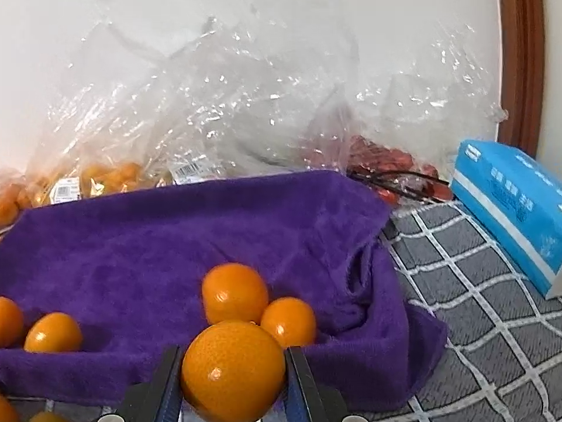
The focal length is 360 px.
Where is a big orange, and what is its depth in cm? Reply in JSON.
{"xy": [234, 366], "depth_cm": 9.7}
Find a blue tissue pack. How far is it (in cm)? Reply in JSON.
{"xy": [517, 197], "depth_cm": 20.8}
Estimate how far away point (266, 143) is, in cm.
32.9
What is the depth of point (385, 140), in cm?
37.3
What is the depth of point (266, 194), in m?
0.325
